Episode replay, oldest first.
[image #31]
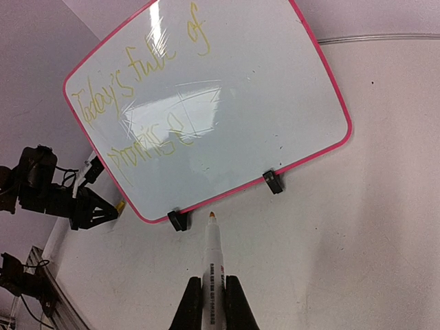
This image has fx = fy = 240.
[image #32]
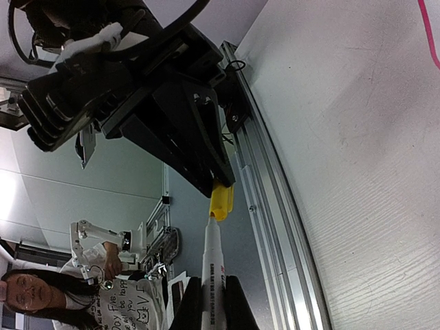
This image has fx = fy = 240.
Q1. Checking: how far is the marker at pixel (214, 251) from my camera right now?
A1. 4.2 in

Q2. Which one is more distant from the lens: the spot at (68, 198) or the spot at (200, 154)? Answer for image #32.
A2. The spot at (68, 198)

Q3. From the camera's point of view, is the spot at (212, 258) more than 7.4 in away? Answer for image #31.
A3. No

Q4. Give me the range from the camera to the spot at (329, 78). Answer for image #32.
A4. 12.0 in

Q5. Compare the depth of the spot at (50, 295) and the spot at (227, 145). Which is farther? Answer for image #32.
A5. The spot at (50, 295)

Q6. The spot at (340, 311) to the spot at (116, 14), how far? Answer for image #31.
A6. 35.3 in

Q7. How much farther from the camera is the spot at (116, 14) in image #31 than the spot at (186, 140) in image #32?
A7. 18.6 in

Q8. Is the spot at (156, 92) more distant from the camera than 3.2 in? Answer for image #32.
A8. Yes

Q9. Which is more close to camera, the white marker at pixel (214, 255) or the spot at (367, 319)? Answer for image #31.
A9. The white marker at pixel (214, 255)

